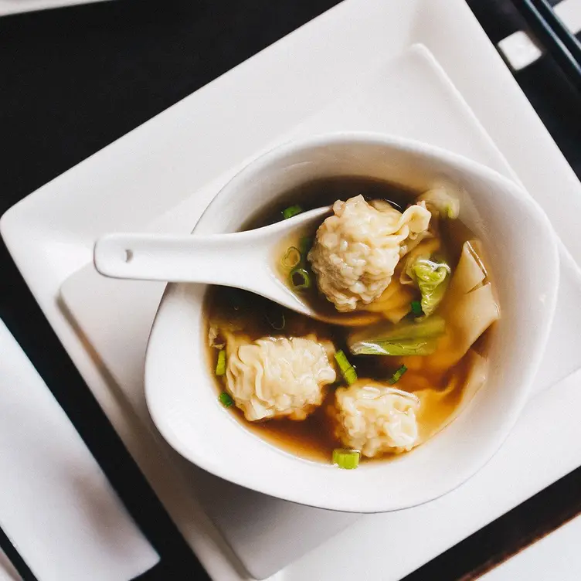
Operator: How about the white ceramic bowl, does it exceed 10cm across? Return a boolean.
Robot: True
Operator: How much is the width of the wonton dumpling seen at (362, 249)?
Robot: Approximately 3.6cm.
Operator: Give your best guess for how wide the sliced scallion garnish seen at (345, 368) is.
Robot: Approximately 0.6cm.
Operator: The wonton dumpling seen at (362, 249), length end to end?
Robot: Approximately 5.3cm.
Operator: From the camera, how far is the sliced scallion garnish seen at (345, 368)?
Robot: Approximately 42.2cm.
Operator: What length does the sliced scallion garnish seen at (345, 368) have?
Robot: Approximately 1.6cm.
